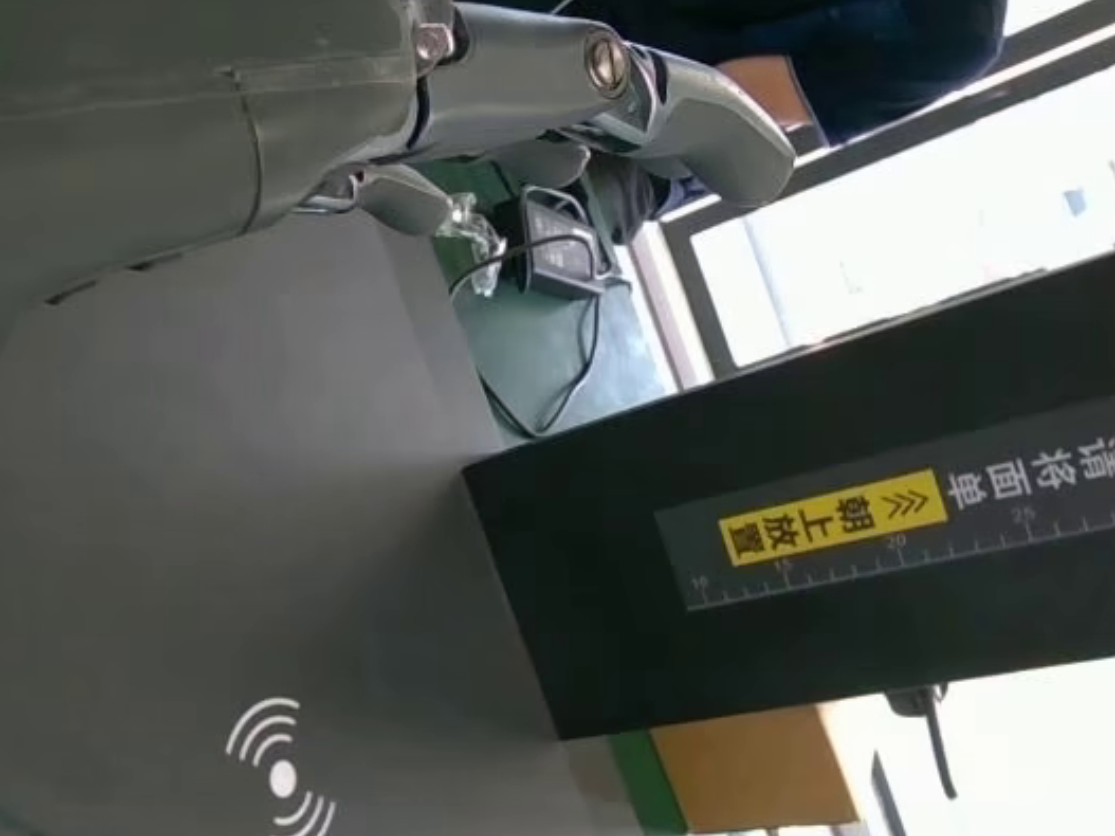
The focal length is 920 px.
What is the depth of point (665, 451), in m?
0.39
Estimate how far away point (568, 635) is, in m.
0.43
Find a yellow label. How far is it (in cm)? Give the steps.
Position in the image: (891, 506)
Edges: (726, 546), (940, 495)
Span in pixels = √((940 - 726)² + (546 - 495)²) = 220 px
True span ≈ 8.7 cm
Distance = focal length × true span / span in pixels = 920 × 8.7 / 220 = 36.4 cm
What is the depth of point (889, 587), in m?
0.36
